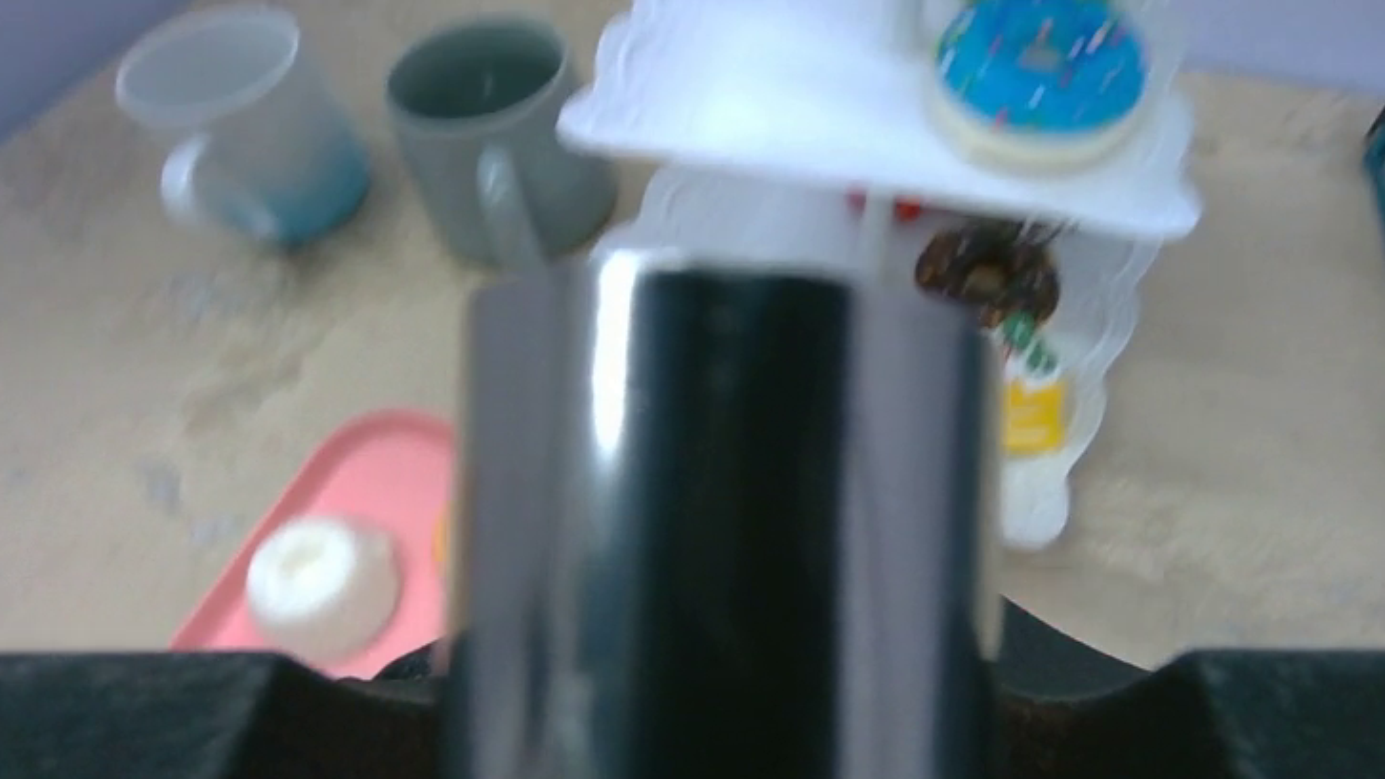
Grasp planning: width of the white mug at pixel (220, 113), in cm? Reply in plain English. From the image, the width of the white mug at pixel (220, 113) is estimated at 8.5cm.
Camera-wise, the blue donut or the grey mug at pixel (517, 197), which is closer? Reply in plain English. Comparing the blue donut and the grey mug at pixel (517, 197), the smaller distance from the camera belongs to the blue donut.
